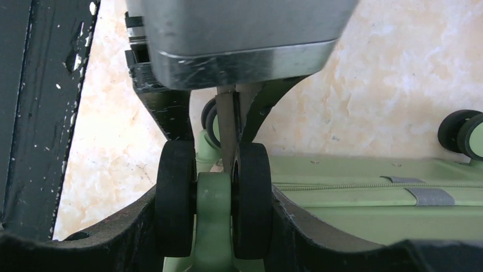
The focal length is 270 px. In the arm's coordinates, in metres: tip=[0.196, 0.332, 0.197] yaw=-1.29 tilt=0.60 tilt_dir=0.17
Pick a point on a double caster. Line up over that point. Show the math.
Double caster: at (251, 196)
Spot straight below the gripper: (215, 185)
Error right in the picture ≈ 0.011 m
Error up in the picture ≈ 0.016 m (measured parallel to the ground, though from here the point appears below the landing spot)
Picture right, in the arm's axes = (cos(yaw), sin(yaw)) = (cos(-1.29), sin(-1.29)) = (0.277, -0.961)
Picture up, in the arm's axes = (-sin(yaw), cos(yaw)) = (0.961, 0.277)
Move = error right * picture right + error up * picture up = 0.011 * (0.277, -0.961) + 0.016 * (0.961, 0.277) = (0.018, -0.006) m
Goal = tip + move = (0.196, 0.332) + (0.018, -0.006) = (0.214, 0.326) m
Length of the move = sqrt(0.018^2 + (-0.006)^2) = 0.019 m
Lined up already (within 0.02 m)? 0.019 < 0.02, so yes
